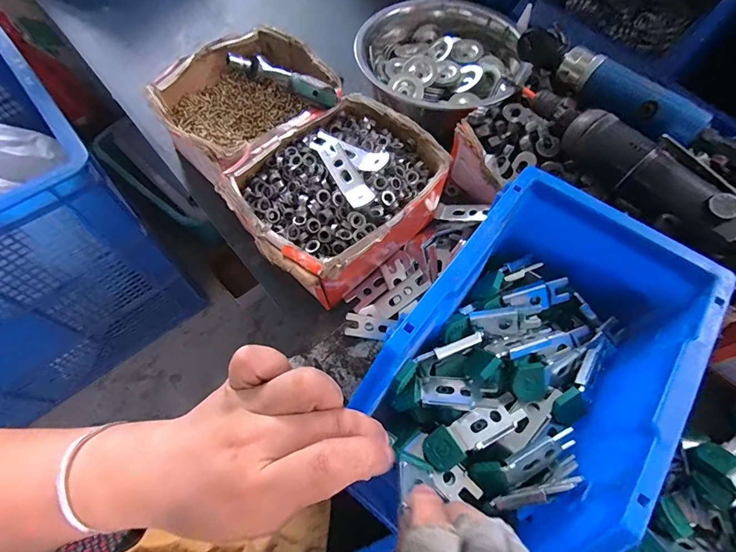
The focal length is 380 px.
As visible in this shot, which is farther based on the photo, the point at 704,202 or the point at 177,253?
the point at 177,253

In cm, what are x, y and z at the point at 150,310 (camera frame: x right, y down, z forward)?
(-47.9, 7.7, 84.7)

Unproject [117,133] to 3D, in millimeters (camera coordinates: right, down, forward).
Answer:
(-612, -346, 937)

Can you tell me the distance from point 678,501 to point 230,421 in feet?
1.033

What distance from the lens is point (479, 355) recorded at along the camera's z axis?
284mm

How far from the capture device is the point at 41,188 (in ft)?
1.648

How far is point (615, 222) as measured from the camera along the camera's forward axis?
268mm

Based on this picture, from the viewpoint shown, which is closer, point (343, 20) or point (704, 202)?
point (704, 202)

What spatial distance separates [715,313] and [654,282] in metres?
0.046

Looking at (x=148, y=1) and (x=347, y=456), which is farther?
(x=148, y=1)

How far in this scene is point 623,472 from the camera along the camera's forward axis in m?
0.203

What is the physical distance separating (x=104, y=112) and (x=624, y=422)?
128.0 centimetres

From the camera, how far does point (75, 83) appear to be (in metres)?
0.959

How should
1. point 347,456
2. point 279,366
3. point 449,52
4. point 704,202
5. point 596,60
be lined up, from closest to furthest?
point 347,456 < point 279,366 < point 704,202 < point 596,60 < point 449,52

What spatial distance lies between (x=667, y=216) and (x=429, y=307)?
0.653 ft

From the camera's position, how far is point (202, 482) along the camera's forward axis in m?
0.179

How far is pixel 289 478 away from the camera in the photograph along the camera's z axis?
0.167 meters

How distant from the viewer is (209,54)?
40.4 cm

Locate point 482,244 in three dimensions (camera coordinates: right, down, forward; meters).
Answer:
(0.075, -0.021, 0.251)

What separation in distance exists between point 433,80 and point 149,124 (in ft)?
1.095

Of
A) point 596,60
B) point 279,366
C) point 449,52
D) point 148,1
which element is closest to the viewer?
point 279,366

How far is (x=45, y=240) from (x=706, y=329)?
0.769 metres

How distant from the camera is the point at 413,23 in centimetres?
46.4
